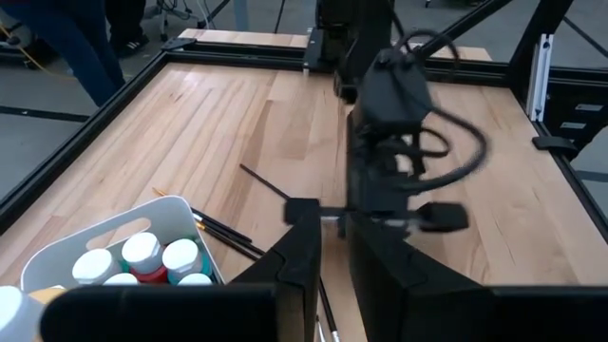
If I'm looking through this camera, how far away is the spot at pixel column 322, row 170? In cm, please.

About 44.6 centimetres

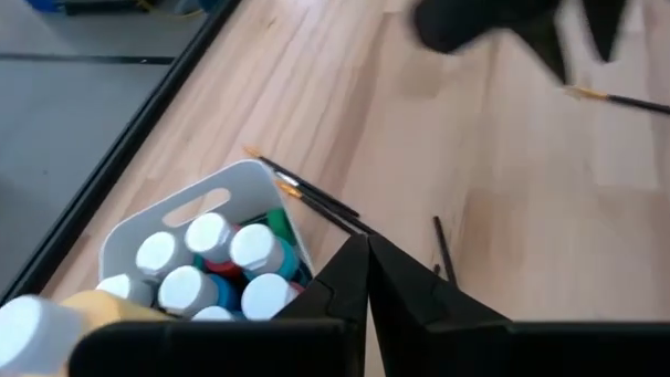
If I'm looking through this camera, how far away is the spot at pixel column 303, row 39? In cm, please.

About 48.2 centimetres

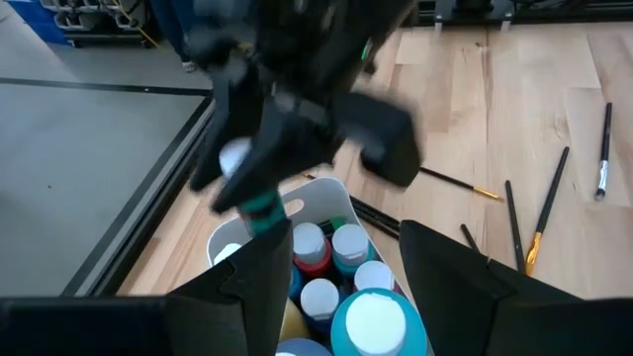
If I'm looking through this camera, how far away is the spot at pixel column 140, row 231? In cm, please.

About 39.4 centimetres

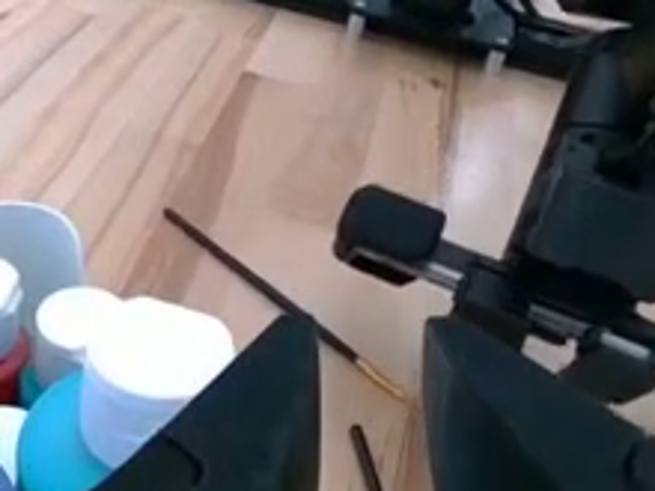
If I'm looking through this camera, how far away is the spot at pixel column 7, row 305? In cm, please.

About 26.7 centimetres

